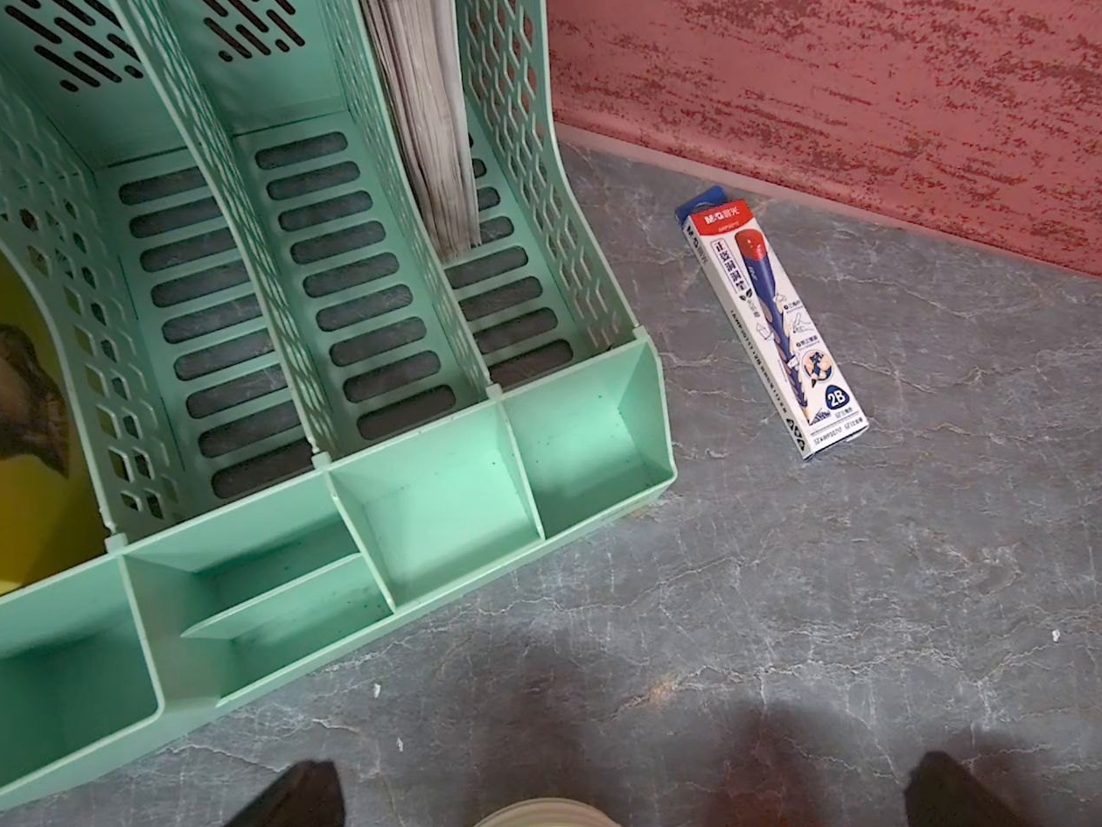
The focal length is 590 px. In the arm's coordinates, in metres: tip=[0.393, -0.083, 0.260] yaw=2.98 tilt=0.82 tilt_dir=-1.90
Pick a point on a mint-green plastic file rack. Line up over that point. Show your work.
Mint-green plastic file rack: pixel (361, 420)
Going straight down, the gripper lands at: (540, 704)
Gap right in the picture ≈ -0.112 m
Gap up in the picture ≈ 0.148 m
Picture right, in the arm's axes = (cos(yaw), sin(yaw)) = (cos(2.98), sin(2.98)) = (-0.987, 0.161)
Picture up, in the arm's axes = (-sin(yaw), cos(yaw)) = (-0.161, -0.987)
Move = gap right * picture right + gap up * picture up = -0.112 * (-0.987, 0.161) + 0.148 * (-0.161, -0.987) = (0.087, -0.164) m
Goal = tip + move = (0.393, -0.083) + (0.087, -0.164) = (0.480, -0.247) m
Distance to move = sqrt(0.087^2 + (-0.164)^2) = 0.186 m
Lined up before the move (within 0.02 m)? 0.186 >= 0.02, so no
